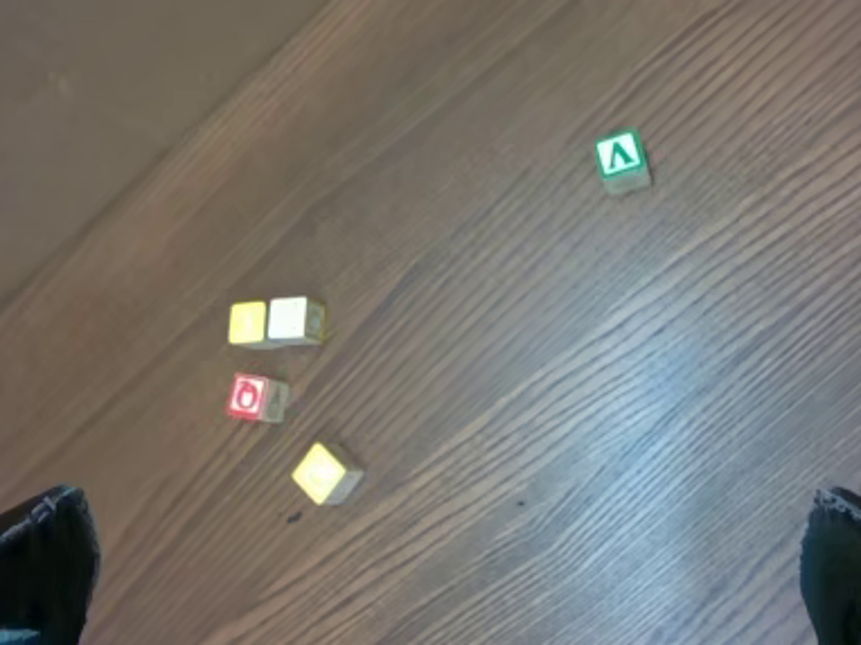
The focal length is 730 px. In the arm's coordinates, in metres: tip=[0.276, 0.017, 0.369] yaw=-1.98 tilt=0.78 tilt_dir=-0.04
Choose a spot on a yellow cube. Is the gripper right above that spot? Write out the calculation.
Yellow cube: pixel (327, 474)
Where the gripper would land: (661, 487)
Gap right in the picture ≈ -0.214 m
Gap up in the picture ≈ 0.005 m
Picture right, in the arm's axes = (cos(yaw), sin(yaw)) = (cos(-1.98), sin(-1.98)) = (-0.398, -0.917)
Picture up, in the arm's axes = (-sin(yaw), cos(yaw)) = (0.917, -0.398)
Move = gap right * picture right + gap up * picture up = -0.214 * (-0.398, -0.917) + 0.005 * (0.917, -0.398) = (0.090, 0.194) m
New position = tip + move = (0.276, 0.017) + (0.090, 0.194) = (0.366, 0.211) m
Length of the move = sqrt(0.090^2 + 0.194^2) = 0.214 m
Lined up (within 0.02 m)? 0.214 >= 0.02, so no
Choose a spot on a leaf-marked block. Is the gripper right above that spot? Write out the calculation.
Leaf-marked block: pixel (623, 168)
Where the gripper would land: (661, 487)
Gap right in the picture ≈ -0.008 m
Gap up in the picture ≈ 0.196 m
Picture right, in the arm's axes = (cos(yaw), sin(yaw)) = (cos(-1.98), sin(-1.98)) = (-0.398, -0.917)
Picture up, in the arm's axes = (-sin(yaw), cos(yaw)) = (0.917, -0.398)
Move = gap right * picture right + gap up * picture up = -0.008 * (-0.398, -0.917) + 0.196 * (0.917, -0.398) = (0.183, -0.071) m
New position = tip + move = (0.276, 0.017) + (0.183, -0.071) = (0.459, -0.054) m
Length of the move = sqrt(0.183^2 + (-0.071)^2) = 0.196 m
Lined up (within 0.02 m)? 0.196 >= 0.02, so no
